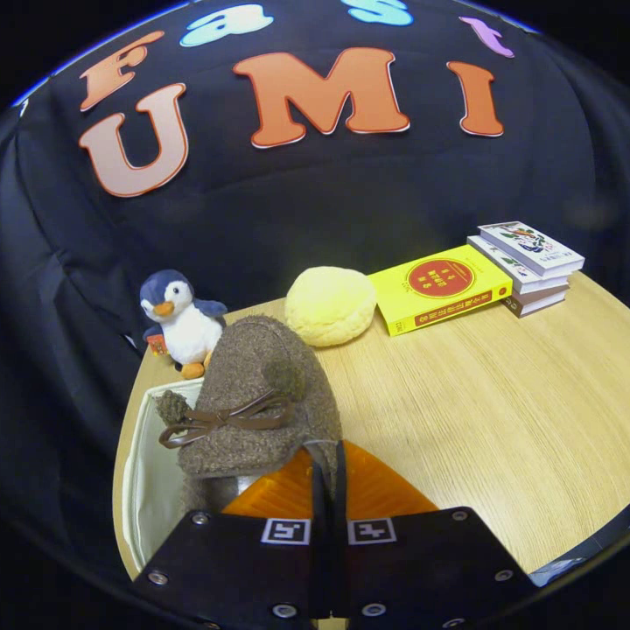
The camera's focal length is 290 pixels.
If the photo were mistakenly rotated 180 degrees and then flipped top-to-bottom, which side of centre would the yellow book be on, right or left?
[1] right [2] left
[2] left
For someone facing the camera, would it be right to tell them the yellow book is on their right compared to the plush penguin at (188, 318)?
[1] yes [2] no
[2] no
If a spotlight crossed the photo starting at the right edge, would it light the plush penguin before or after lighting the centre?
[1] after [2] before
[1] after
